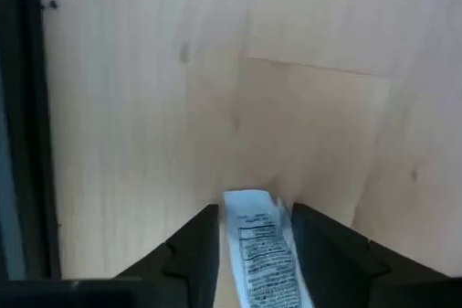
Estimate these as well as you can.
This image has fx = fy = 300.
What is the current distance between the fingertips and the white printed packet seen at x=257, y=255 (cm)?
About 1.6 centimeters.
